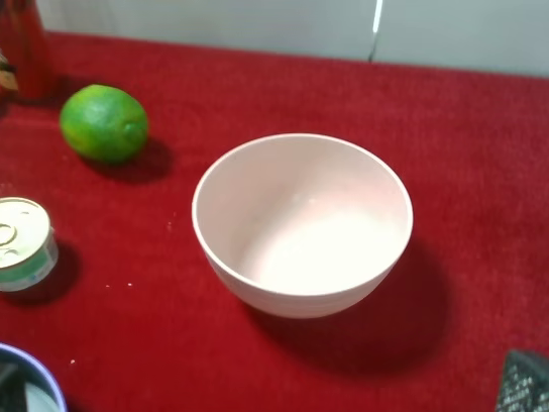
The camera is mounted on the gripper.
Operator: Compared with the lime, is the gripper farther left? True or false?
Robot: False.
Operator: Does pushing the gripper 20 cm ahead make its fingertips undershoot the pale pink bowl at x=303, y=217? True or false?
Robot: True.
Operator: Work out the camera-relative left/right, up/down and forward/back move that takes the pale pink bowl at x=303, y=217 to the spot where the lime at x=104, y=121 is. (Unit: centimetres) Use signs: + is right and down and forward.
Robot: -16.0, -7.9, +1.6
